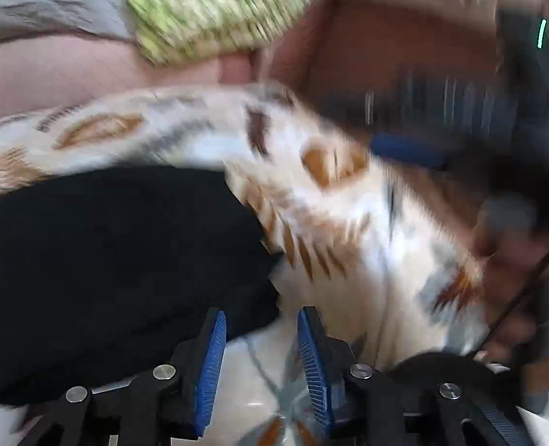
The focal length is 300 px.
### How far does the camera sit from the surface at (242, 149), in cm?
38.9 centimetres.

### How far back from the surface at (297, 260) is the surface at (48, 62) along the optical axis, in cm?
18.0 centimetres.

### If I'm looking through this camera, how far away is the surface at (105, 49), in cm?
49.8 centimetres.

